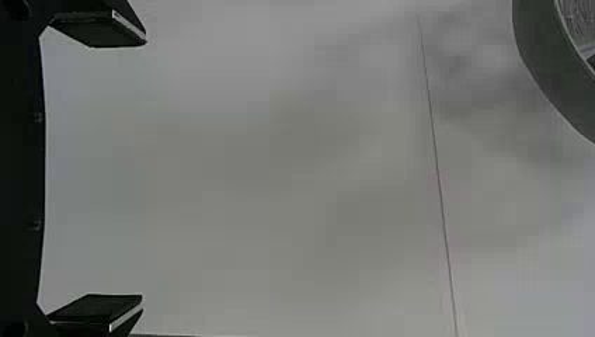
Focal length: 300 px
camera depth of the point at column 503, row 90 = 36 centimetres.
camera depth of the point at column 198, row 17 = 45 centimetres.
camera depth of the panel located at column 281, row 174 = 38 centimetres.
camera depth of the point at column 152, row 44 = 45 centimetres.
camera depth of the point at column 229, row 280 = 37 centimetres.
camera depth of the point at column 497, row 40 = 37 centimetres.
